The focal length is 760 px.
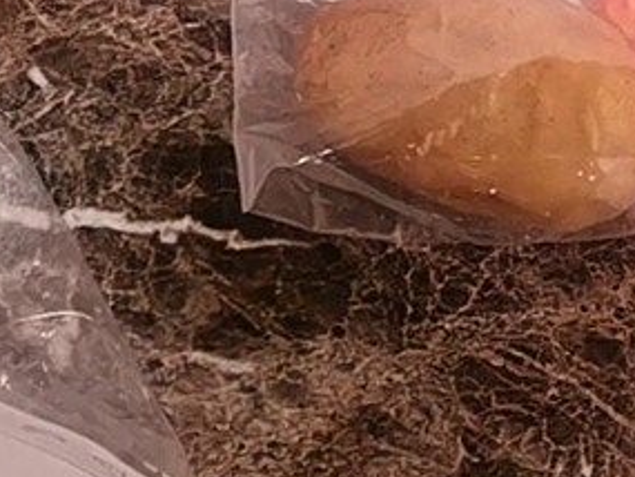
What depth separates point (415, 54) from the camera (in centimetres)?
15.9

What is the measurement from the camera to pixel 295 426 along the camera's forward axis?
0.19 metres

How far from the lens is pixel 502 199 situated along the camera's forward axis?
16.1 centimetres

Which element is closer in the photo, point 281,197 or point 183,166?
point 281,197

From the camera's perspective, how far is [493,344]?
7.99 inches

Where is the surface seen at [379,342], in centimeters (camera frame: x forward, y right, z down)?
(19.9, 1.6, 2.7)

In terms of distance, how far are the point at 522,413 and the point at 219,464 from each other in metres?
0.08

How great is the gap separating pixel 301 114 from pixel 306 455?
86mm

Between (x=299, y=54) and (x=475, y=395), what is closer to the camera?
(x=299, y=54)

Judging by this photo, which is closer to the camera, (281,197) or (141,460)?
(281,197)

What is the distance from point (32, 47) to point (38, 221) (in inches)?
2.02

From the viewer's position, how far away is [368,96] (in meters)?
0.16

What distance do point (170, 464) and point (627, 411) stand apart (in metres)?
0.13

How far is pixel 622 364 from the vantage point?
0.21m

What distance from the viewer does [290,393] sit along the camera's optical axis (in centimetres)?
19.3

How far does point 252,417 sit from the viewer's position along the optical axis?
7.50 inches

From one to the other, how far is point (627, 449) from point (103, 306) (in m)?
0.15

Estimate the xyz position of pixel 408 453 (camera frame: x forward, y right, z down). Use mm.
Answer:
(194, 24, 56)

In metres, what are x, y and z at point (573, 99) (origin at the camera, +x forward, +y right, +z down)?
(0.153, 0.054, -0.029)

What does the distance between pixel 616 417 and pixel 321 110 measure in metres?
0.12

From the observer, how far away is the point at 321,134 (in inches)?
6.40
